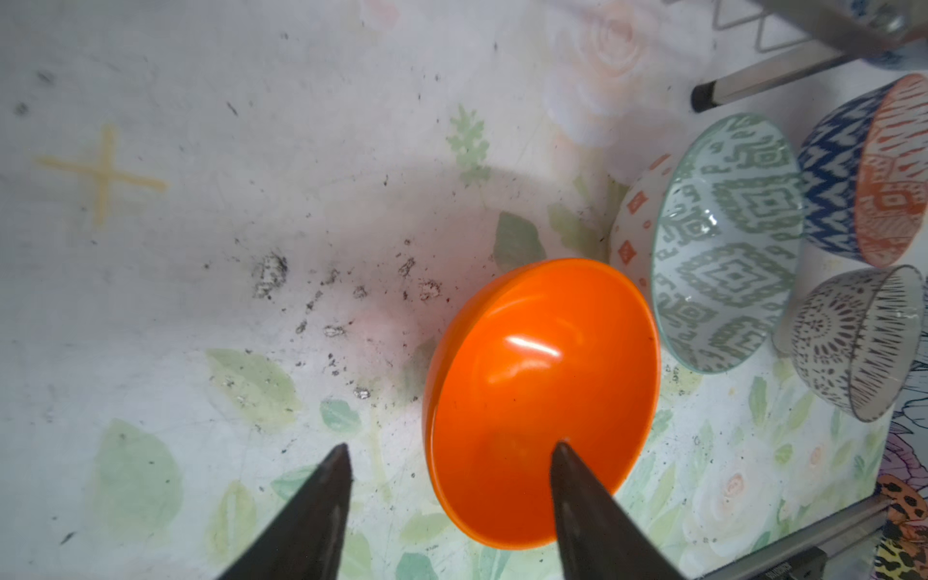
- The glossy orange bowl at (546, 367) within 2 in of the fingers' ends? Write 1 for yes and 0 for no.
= 0
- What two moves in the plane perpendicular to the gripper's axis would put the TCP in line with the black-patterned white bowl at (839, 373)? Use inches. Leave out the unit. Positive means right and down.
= [11.0, 2.9]
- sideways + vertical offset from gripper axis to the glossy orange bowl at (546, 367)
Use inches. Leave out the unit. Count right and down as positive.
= [2.0, 1.2]
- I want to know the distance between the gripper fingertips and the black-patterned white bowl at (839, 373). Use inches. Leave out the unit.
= 12.2
